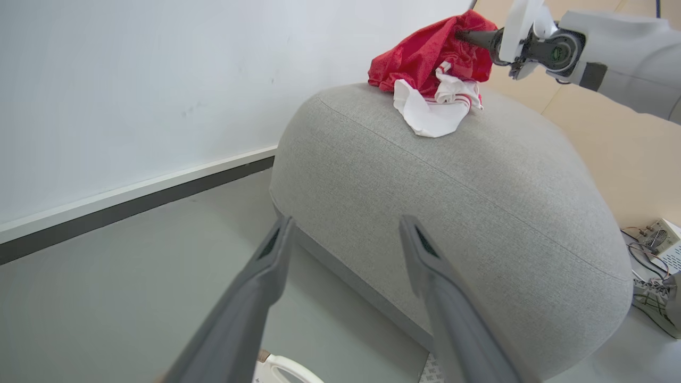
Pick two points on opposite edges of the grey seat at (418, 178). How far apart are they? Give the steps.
True size ~ 50.7 cm
Edges: (314, 95), (611, 334)
Size in pixels = sqrt((611 - 314)**2 + (334 - 95)**2) = 381 px
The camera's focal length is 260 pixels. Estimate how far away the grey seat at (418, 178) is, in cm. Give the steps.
Distance = focal length * true size / size in pixels = 260 * 50.7 / 381 = 34.6 cm
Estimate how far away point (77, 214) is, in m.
0.418
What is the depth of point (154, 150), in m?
0.481
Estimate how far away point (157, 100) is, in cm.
43.5
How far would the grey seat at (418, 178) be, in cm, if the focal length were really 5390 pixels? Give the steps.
Distance = focal length * true size / size in pixels = 5390 * 50.7 / 381 = 717.3 cm
